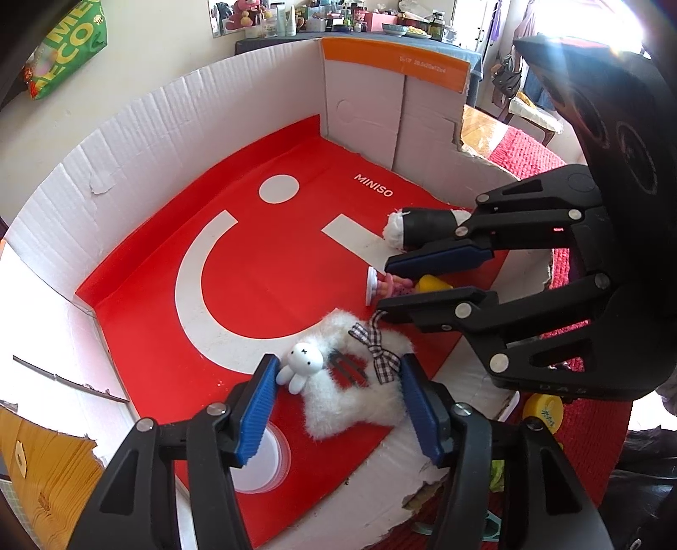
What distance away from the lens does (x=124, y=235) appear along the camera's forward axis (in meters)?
0.117

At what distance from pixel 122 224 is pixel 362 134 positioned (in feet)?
0.582

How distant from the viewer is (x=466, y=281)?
129mm

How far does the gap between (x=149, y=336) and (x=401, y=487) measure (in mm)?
141

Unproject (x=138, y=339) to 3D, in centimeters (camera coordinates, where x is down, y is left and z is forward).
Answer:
(2.6, 11.5, 11.4)

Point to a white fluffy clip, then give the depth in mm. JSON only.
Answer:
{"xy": [355, 407], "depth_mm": 92}

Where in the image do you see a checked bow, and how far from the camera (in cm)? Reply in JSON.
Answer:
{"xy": [382, 359], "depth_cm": 9.9}

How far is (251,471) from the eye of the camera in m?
0.078

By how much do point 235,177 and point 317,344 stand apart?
13.4 centimetres

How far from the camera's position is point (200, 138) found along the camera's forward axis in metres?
0.121

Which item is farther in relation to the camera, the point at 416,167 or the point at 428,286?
the point at 416,167

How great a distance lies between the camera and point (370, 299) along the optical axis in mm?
119

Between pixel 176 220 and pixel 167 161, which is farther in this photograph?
pixel 176 220

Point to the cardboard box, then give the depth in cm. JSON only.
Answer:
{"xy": [169, 117], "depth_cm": 9.7}

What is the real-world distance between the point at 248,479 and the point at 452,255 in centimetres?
12.6

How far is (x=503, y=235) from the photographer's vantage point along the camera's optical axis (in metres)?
0.090

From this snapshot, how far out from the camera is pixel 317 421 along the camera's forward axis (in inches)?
3.65

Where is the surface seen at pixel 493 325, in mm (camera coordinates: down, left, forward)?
(10, -51, 75)

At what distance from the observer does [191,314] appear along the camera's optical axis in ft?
0.402

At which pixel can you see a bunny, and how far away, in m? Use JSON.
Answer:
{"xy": [300, 359], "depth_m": 0.094}

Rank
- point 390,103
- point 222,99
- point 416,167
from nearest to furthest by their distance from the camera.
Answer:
point 222,99
point 390,103
point 416,167
